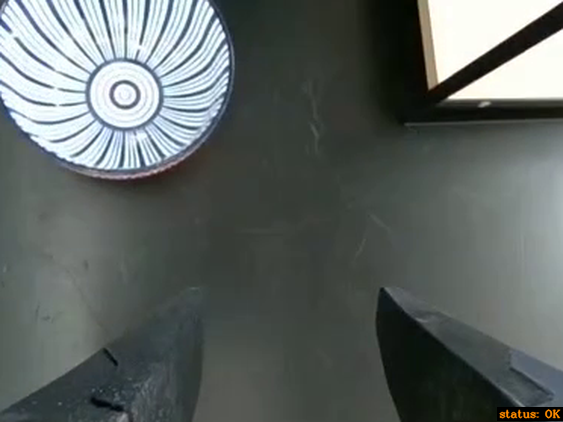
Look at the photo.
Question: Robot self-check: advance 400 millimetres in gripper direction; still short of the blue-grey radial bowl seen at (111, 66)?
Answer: no

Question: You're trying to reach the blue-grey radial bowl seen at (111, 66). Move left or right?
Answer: For the blue-grey radial bowl seen at (111, 66), it's left.

